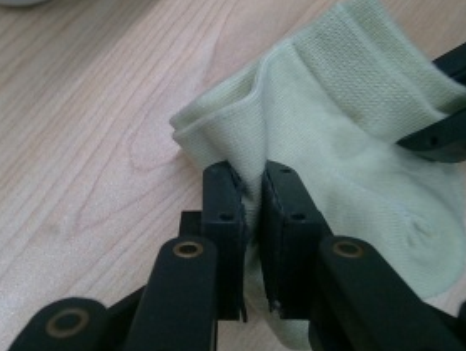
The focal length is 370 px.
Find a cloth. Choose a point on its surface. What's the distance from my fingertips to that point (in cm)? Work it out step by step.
Where the fingertips would meet: at (240, 195), depth ≈ 11.4 cm
Cloth: at (314, 110), depth ≈ 10.3 cm
Ahead = object depth − fingertip depth = 10.3 − 11.4 = -1.1 cm
Right of the fingertips ≈ 2.0 cm
Down from the fingertips ≈ -2.5 cm
Straight-line distance = √(ahead² + right² + down²) = √((-1.1)² + 2.0² + (-2.5)²) = 3.4 cm
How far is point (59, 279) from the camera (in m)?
0.12
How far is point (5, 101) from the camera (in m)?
0.13
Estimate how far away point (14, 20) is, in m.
0.14
